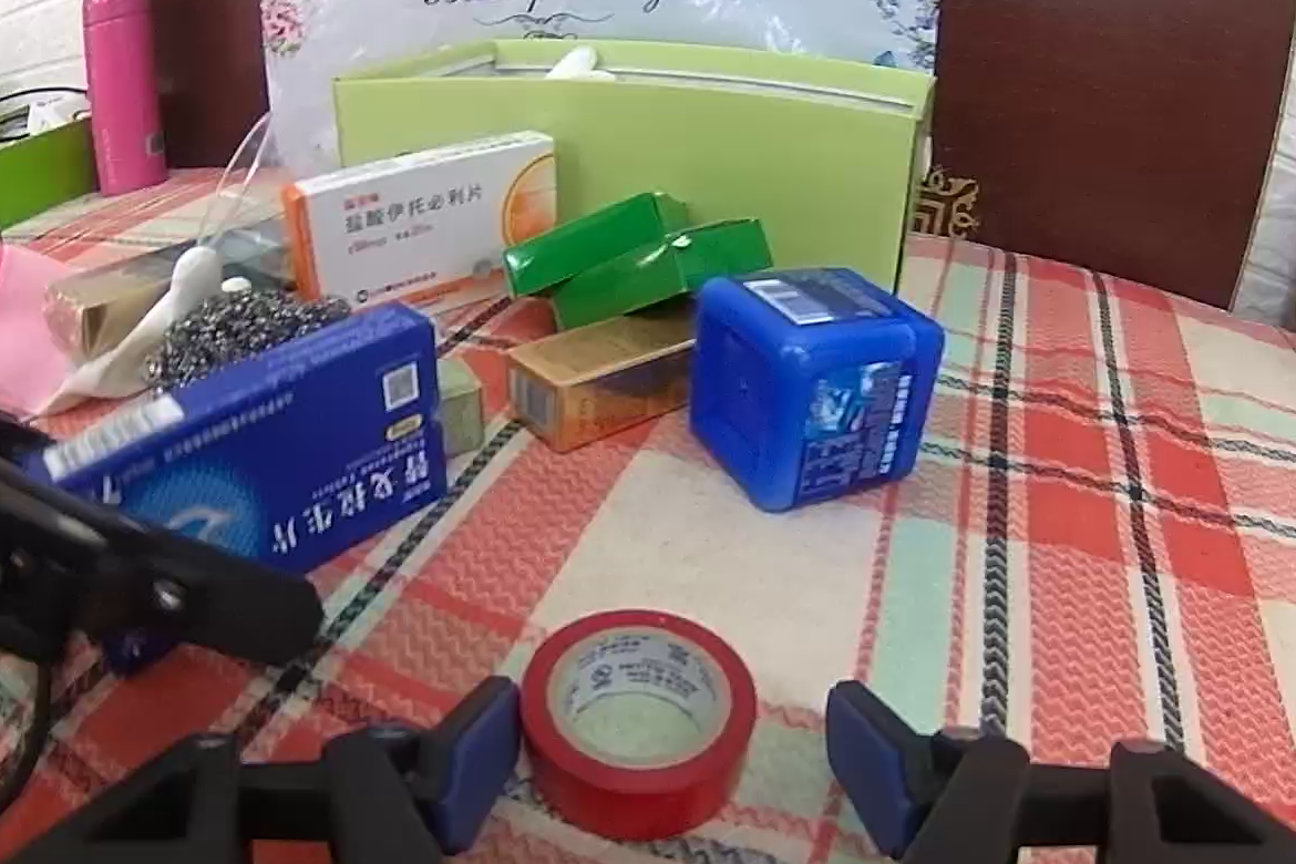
Q1. Which way would a fan aimed from the pink bottle @ (116, 3) at the red tape roll push the air, right or left as seen by the camera?
A1. right

Q2. After turning this image a quarter turn clockwise, is the pink bottle @ (116, 3) above or below the red tape roll?
A2. above

Q3. With a depth crop keeping only points farther than some threshold, which of the red tape roll or the pink bottle @ (116, 3) could be kept while the other is removed?
A3. the pink bottle

Q4. If rows were numbered upward starting from the bottom edge, which of the pink bottle @ (116, 3) or the red tape roll would be in a lower-numbered row?
A4. the red tape roll

Q5. If y counts upward from the bottom of the image, does min(y of the pink bottle @ (116, 3), y of the red tape roll) equal the y of the pink bottle @ (116, 3)?
A5. no

